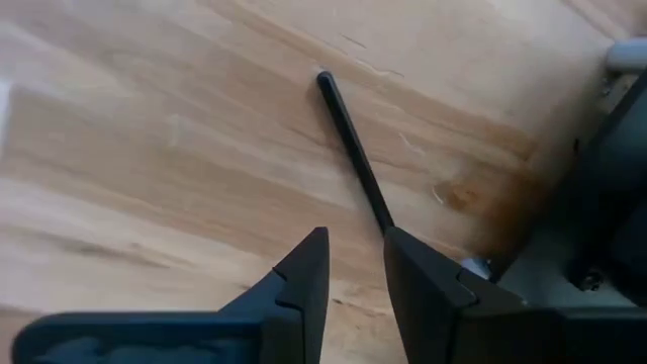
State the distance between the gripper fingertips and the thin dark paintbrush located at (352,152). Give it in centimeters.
Measured from the fingertips, the thin dark paintbrush located at (352,152) is 3.3 centimeters away.

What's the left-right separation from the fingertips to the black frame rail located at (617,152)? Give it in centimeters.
The lateral move that lines the hand up with the black frame rail located at (617,152) is 9.3 centimeters to the right.

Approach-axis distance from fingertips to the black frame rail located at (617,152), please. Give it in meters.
The forward distance from the fingertips along the gripper's axis to the black frame rail located at (617,152) is 0.018 meters.

